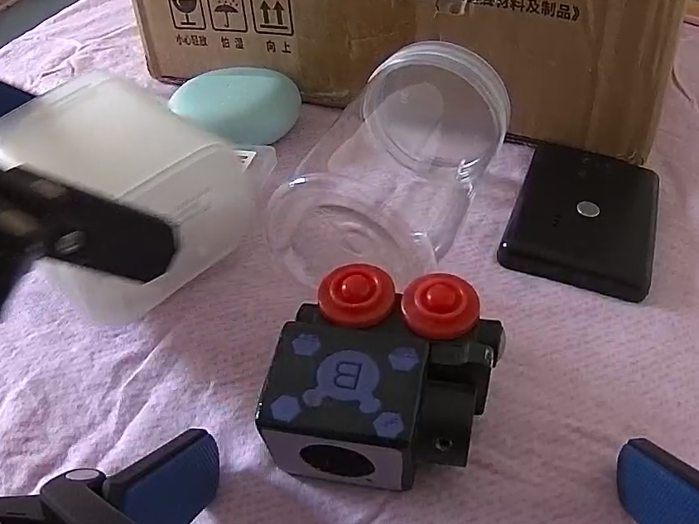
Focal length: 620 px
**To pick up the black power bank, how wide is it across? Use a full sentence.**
To grasp the black power bank, the gripper must open about 2.0 in.

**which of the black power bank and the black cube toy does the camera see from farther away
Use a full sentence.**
Of the black power bank and the black cube toy, the one sitting further away is the black power bank.

